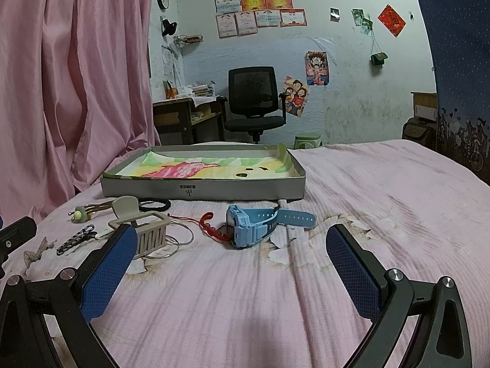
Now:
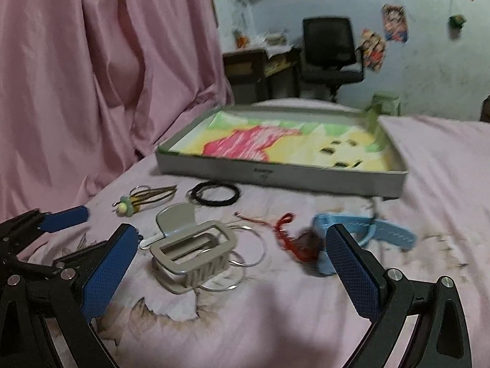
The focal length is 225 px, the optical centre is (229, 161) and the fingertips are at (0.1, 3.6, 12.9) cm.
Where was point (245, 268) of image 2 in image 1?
[178, 245]
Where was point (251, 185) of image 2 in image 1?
[178, 200]
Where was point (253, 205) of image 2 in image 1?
[181, 210]
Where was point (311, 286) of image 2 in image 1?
[230, 254]
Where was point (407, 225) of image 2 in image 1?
[308, 211]
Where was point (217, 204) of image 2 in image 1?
[154, 209]
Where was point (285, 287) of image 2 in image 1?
[210, 254]
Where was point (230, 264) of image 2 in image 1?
[167, 243]
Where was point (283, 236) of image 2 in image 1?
[206, 227]
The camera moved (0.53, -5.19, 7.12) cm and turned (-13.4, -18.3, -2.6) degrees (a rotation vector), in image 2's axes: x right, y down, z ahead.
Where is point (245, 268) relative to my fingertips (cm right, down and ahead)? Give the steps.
In image 1: (178, 245)
Lens distortion: small
Without the rotation = (178, 245) rotated by (13.4, 18.3, 2.6) degrees = (250, 187)
Disparity in y = 187 - 268 = -81 px
Pixels from centre = 187 - 161 = 26 px
Depth = (focal length * move down - pixels from centre * move ahead) / disparity = (225 * (-5.19) - 26 * 7.12) / (-81) = (-1167.75 - 185.12) / (-81) = -1352.87 / (-81) = 16.7 cm
Right of the camera ≈ 1.3 cm
Down from the camera ≈ 8.5 cm
From the fingertips = (right, down, depth) - fingertips = (1.3, 8.5, 16.7) - (0.1, 3.6, 12.9) = (1.2, 4.9, 3.8) cm
Between the fingers? no
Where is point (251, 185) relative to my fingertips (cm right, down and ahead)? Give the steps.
In image 1: (178, 200)
Lens distortion: small
Without the rotation = (178, 200) rotated by (13.4, 18.3, 2.6) degrees = (251, 146)
Disparity in y = 146 - 185 = -39 px
Pixels from centre = 146 - 161 = -15 px
Depth = (focal length * move down - pixels from centre * move ahead) / disparity = (225 * (-5.19) - (-15) * 7.12) / (-39) = (-1167.75 - (-106.8)) / (-39) = -1060.95 / (-39) = 27.2 cm
Right of the camera = (x - centre x) * depth / focal length = (251 - 229) * 27.2 / 225 = 2.7 cm
Down from the camera = (y - centre y) * depth / focal length = (185 - 161) * 27.2 / 225 = 2.9 cm
From the fingertips = (right, down, depth) - fingertips = (2.7, 2.9, 27.2) - (0.1, 3.6, 12.9) = (2.6, -0.7, 14.3) cm
Between the fingers? no
